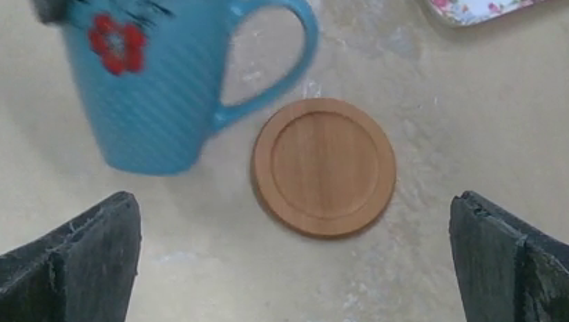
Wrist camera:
* **sensor-to-light blue cup at (152,97) distance:** 26.1 centimetres
* **Euclidean the light blue cup at (152,97)–point (263,158):** 11.8 centimetres
* **point (142,62) range from camera:** 24.9 centimetres
